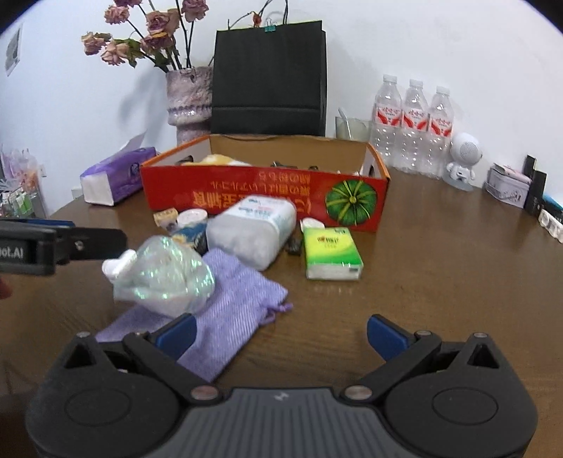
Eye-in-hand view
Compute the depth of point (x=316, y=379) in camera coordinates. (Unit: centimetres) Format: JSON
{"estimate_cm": 15.7}
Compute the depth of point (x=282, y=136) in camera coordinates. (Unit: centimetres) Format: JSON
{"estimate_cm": 47.8}
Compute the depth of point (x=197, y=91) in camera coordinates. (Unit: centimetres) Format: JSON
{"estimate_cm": 52.6}
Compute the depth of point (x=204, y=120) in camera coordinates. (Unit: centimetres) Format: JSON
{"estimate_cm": 57.6}
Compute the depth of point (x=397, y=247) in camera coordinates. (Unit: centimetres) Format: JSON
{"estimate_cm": 28.7}
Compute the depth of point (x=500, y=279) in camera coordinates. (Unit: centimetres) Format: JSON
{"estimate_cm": 23.4}
